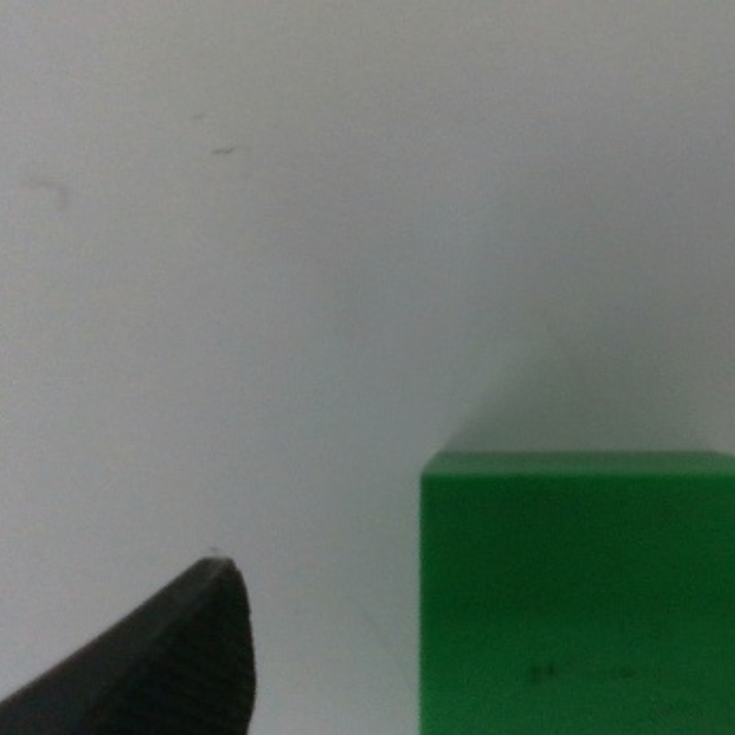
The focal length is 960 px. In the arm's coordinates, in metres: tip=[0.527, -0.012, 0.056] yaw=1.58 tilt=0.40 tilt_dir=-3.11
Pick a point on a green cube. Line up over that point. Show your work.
Green cube: at (618, 608)
Spot straight below the gripper: (545, 635)
Error right in the image ~ 0.009 m
Error up in the image ~ 0.003 m
Image right, in the arm's axes = (cos(yaw), sin(yaw)) = (cos(1.58), sin(1.58)) = (-0.009, 1.000)
Image up, in the arm's axes = (-sin(yaw), cos(yaw)) = (-1.000, -0.009)
Move = error right * image right + error up * image up = 0.009 * (-0.009, 1.000) + 0.003 * (-1.000, -0.009) = (-0.003, 0.009) m
Goal = tip + move = (0.527, -0.012) + (-0.003, 0.009) = (0.524, -0.003) m
Distance to move = sqrt((-0.003)**2 + 0.009**2) = 0.009 m
Lined up before moving (within 0.02 m)? 0.009 < 0.02, so yes
